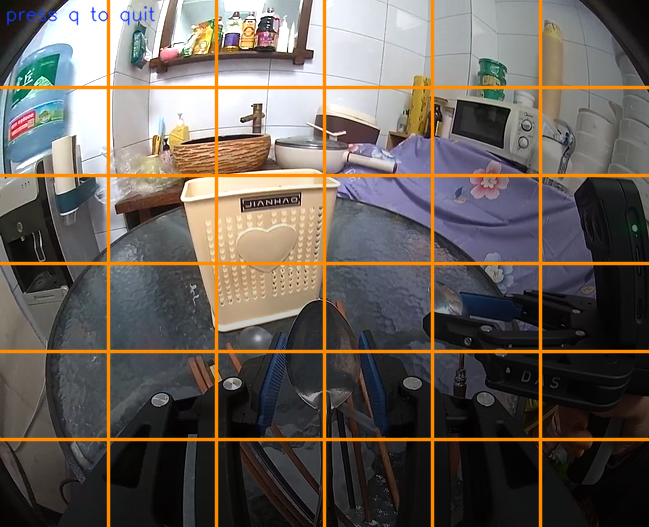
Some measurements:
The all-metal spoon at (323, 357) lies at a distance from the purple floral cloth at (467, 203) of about 86.2 cm.
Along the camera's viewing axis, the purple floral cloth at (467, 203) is 75.3 cm out.
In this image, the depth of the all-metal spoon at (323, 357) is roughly 11.6 cm.
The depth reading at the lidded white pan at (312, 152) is 77.1 cm.
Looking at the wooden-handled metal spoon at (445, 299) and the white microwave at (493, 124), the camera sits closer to the wooden-handled metal spoon.
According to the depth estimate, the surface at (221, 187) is 23.3 cm from the camera.
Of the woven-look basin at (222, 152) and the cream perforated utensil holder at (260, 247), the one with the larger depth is the woven-look basin.
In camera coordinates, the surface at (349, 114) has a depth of 92.7 cm.
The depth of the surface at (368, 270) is 39.3 cm.
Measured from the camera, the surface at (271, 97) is 95.8 cm away.
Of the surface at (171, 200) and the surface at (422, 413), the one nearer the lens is the surface at (422, 413).
